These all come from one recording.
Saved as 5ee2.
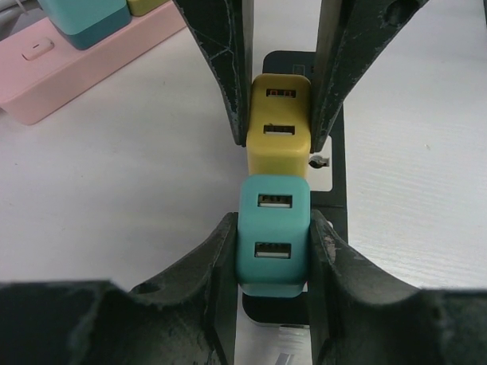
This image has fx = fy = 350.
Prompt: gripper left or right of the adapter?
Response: right

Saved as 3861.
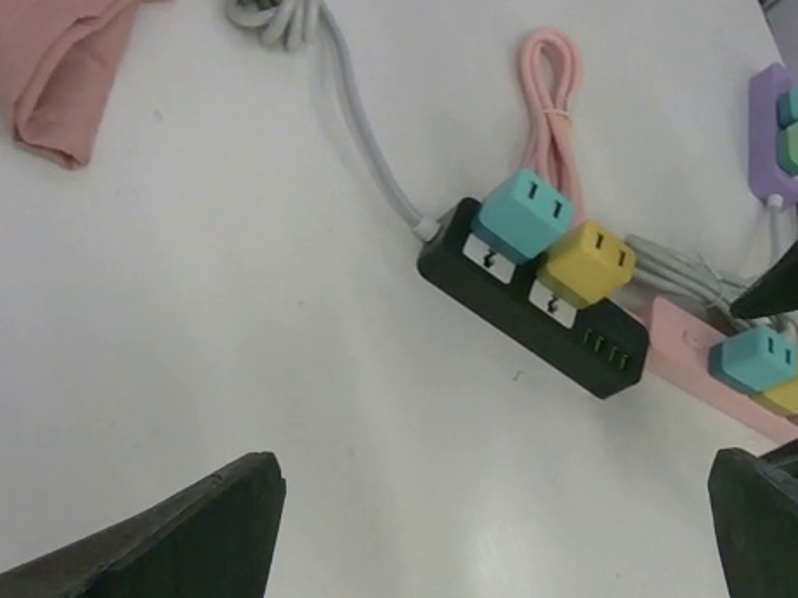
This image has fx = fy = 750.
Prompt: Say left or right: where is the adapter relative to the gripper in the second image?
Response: right

